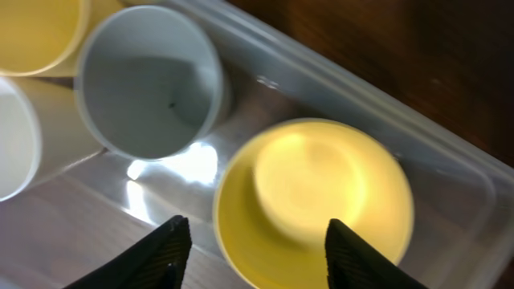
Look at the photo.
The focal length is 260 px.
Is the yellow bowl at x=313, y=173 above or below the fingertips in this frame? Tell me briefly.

The yellow bowl at x=313, y=173 appears above the fingertips in the frame.

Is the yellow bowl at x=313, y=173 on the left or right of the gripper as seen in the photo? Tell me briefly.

It's right for the yellow bowl at x=313, y=173.

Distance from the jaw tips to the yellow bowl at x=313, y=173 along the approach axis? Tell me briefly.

Close to 103 mm.

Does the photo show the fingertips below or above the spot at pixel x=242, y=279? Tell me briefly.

The fingertips appear above the spot at pixel x=242, y=279 in the photo.

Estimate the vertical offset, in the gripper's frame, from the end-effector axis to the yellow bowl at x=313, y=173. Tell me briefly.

Shift 34 mm down.

